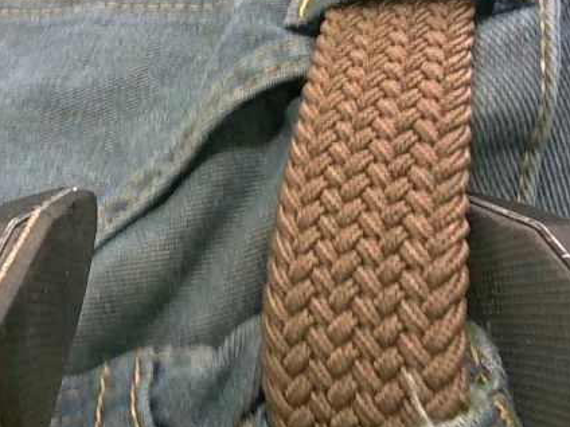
Prompt: So how far away from us is the spot at (282, 288) in this picture? I need it in centimeters. Roughly is fine. Reply in plain English.
Response: The picture puts the spot at (282, 288) at a depth of 8 centimetres.

Prompt: So how far away from us is the spot at (383, 336) in this picture? I need it in centimeters. Roughly is fine. Reply in plain English.
Response: The picture puts the spot at (383, 336) at a depth of 8 centimetres.

Prompt: So how far away from us is the spot at (374, 373) in this picture? I need it in centimeters. Roughly is fine. Reply in plain English.
Response: The picture puts the spot at (374, 373) at a depth of 8 centimetres.

Prompt: So how far away from us is the braided belt @ (375, 184) in this picture? I need it in centimeters. Roughly is fine. Reply in plain English.
Response: The picture puts the braided belt @ (375, 184) at a depth of 9 centimetres.

Prompt: So how far away from us is the spot at (334, 367) in this picture? I need it in centimeters. Roughly is fine. Reply in plain English.
Response: The picture puts the spot at (334, 367) at a depth of 8 centimetres.

Prompt: So how far away from us is the spot at (418, 379) in this picture? I need it in centimeters. Roughly is fine. Reply in plain English.
Response: The picture puts the spot at (418, 379) at a depth of 8 centimetres.

